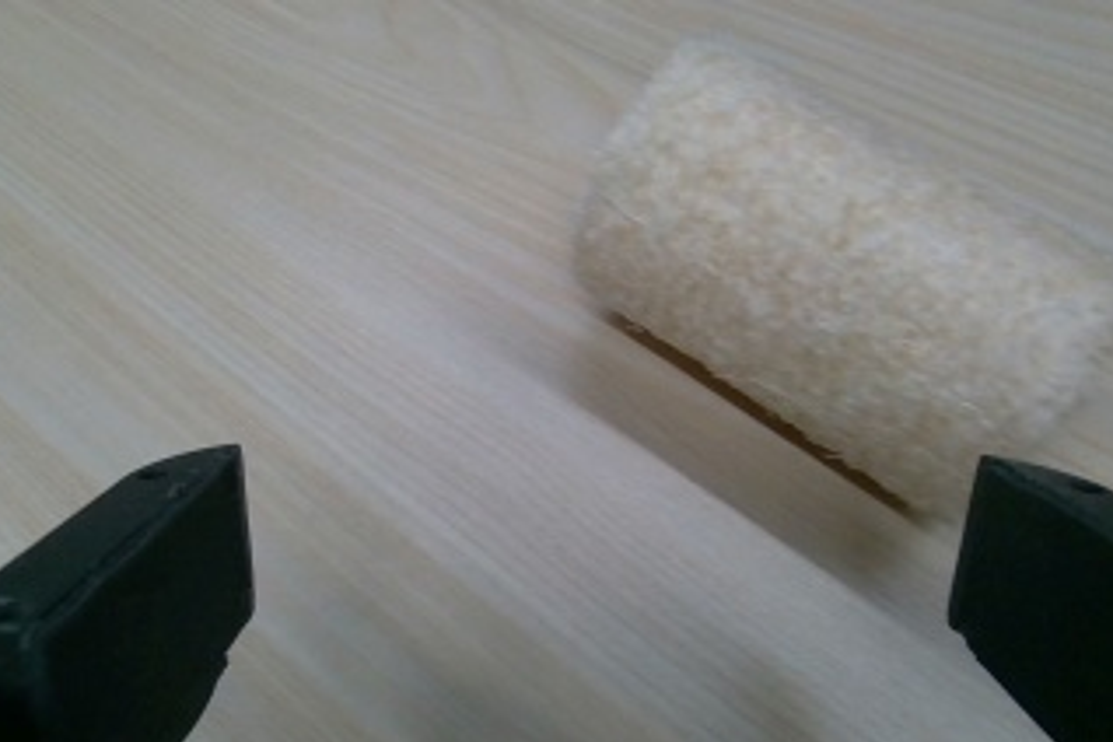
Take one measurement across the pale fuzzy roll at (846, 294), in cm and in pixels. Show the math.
Real size ~ 7.7 cm
Endpoints: (600, 158), (1062, 414)
Size in pixels = sqrt((1062 - 600)**2 + (414 - 158)**2) = 528 px
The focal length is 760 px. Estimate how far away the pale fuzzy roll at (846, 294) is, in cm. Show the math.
Distance = focal length * real size / size in pixels = 760 * 7.7 / 528 = 11.1 cm
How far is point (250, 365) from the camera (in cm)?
15.3
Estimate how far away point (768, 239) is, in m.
0.115
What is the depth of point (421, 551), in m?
0.134
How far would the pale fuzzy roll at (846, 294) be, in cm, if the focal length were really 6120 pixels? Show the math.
Distance = focal length * real size / size in pixels = 6120 * 7.7 / 528 = 89.2 cm
